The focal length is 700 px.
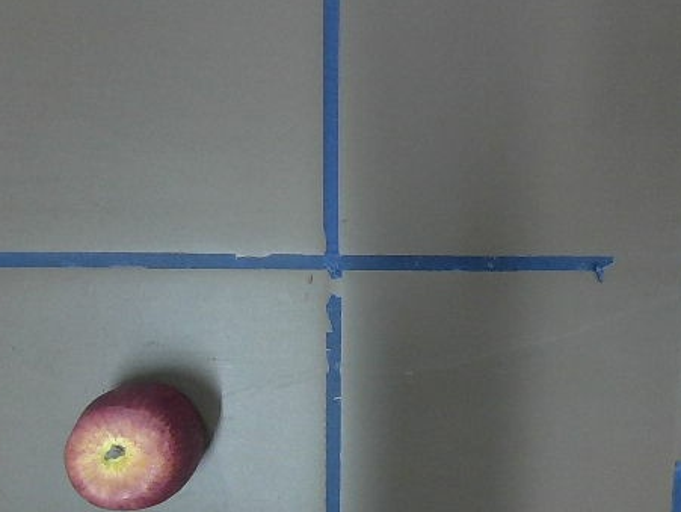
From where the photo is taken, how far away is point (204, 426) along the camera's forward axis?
468mm

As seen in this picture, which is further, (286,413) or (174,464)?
(286,413)

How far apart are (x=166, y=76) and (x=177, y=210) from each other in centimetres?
8.4

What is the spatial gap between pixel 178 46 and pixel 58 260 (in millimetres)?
157

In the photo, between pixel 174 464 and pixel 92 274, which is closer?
pixel 174 464

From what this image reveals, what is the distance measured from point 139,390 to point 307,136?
0.190 meters

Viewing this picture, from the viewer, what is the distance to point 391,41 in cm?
44.9

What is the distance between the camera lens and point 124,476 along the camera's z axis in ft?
1.354

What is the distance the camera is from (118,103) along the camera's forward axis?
0.458 metres

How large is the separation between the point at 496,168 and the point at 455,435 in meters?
0.179

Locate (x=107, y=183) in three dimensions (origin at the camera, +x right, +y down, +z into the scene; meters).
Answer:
(-0.147, -0.046, 0.461)

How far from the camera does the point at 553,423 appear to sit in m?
0.458

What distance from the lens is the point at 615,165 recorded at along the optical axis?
44.7 centimetres

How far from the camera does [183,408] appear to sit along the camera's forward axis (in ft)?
1.460

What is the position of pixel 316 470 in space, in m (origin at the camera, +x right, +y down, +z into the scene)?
(-0.016, 0.145, 0.467)

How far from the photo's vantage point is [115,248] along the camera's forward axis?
0.463 m

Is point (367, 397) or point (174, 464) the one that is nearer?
point (174, 464)

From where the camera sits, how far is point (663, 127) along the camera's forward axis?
445 millimetres

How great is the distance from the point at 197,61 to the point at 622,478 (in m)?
0.392

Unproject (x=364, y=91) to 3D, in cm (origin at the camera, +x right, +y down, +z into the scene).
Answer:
(1.6, -10.4, 45.1)

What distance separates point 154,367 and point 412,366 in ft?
0.559
